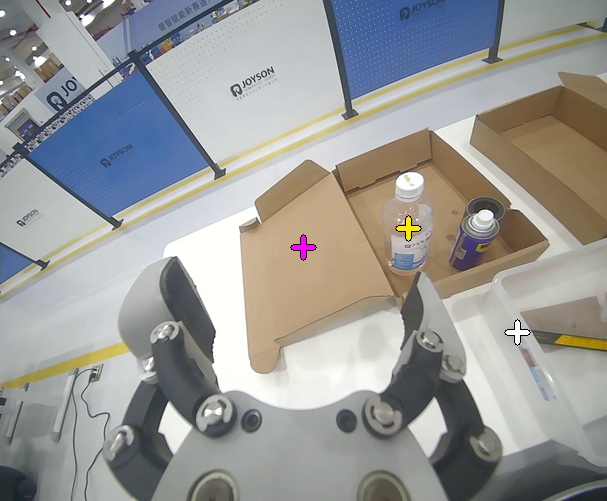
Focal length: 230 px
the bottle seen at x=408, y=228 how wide 6.2 cm
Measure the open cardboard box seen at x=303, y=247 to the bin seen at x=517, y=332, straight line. 32.7 cm
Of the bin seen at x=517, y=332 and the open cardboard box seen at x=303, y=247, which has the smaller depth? the bin
